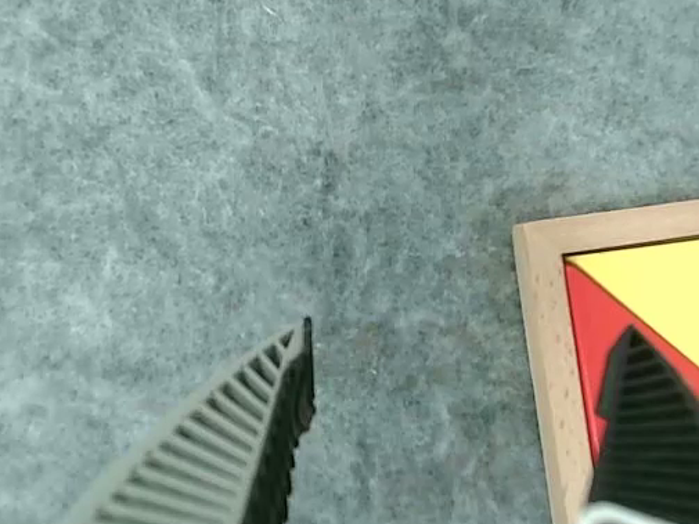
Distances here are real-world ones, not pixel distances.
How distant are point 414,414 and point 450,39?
10.5 centimetres

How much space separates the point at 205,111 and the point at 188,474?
104 mm

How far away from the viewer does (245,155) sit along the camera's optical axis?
165 millimetres

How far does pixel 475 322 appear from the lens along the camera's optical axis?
0.172m

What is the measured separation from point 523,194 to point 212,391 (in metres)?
0.111

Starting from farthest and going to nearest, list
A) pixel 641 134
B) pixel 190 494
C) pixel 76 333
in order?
pixel 641 134
pixel 76 333
pixel 190 494

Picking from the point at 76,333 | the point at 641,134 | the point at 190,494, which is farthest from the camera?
the point at 641,134

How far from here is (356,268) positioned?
16.8cm

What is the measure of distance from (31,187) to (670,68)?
0.182 meters

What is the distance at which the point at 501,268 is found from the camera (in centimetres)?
17.4

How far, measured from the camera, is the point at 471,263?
0.173 metres

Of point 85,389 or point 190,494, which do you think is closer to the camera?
point 190,494

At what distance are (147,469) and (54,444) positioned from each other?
0.082 metres

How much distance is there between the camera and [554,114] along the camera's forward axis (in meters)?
0.180

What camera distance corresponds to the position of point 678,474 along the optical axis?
0.079 meters

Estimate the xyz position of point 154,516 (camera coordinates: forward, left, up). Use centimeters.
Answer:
(7.9, 2.4, -3.1)

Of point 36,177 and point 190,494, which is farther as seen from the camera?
point 36,177

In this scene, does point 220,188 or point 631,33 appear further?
point 631,33

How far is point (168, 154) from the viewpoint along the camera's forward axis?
0.162 m

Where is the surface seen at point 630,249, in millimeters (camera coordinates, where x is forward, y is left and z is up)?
(171, -78, 3)

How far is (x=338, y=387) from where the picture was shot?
0.544 feet

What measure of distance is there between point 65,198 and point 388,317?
0.086 m

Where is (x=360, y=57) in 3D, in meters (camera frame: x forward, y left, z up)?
(0.171, -0.003, 0.056)
